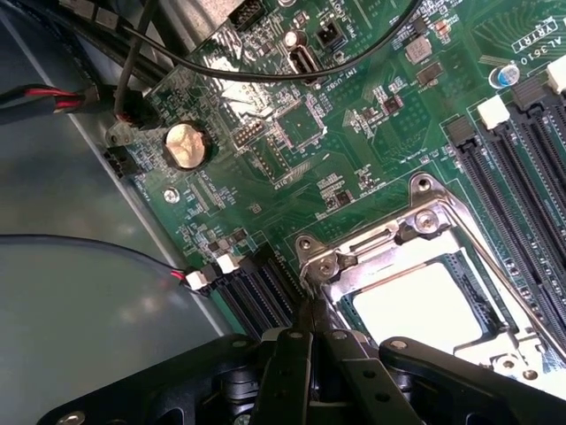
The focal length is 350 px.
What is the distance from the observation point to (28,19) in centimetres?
16.8

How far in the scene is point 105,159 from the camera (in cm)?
16.7

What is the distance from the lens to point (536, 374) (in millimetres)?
147

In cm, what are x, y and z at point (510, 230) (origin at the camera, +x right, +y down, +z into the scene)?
(8.6, 0.5, 13.1)

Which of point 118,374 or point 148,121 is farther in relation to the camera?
point 148,121

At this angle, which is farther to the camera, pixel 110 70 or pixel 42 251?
pixel 110 70

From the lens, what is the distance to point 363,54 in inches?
4.54

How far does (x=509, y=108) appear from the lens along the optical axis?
0.11 metres

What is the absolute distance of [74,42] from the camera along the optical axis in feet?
0.58

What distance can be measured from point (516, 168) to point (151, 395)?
0.14 meters

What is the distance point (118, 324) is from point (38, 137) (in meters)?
0.09

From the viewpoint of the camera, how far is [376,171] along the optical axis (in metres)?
0.14

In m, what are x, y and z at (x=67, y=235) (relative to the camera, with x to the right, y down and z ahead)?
(-0.086, 0.007, 0.139)

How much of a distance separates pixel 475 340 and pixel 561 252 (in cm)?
4.7

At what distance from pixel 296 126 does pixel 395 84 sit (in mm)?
41

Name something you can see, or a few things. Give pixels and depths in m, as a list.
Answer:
- cpu (422,301): 0.144 m

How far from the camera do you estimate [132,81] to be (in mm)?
174
